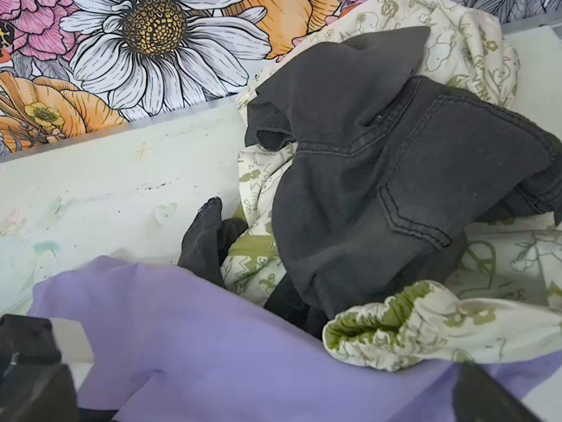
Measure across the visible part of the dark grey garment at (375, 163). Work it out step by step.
True size ≈ 20.0 cm
Opposite edges: (274, 197), (520, 115)
Apparent size = √((520 - 274)² + (197 - 115)²) = 259 px
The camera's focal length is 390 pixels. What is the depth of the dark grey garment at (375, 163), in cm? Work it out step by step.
Depth = focal length × true size / apparent size = 390 × 20.0 / 259 = 30.1 cm
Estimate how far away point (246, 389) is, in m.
0.270
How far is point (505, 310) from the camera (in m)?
0.198
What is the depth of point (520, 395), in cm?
28.3
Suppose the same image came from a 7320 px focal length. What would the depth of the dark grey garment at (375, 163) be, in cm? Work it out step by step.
Depth = focal length × true size / apparent size = 7320 × 20.0 / 259 = 565.3 cm
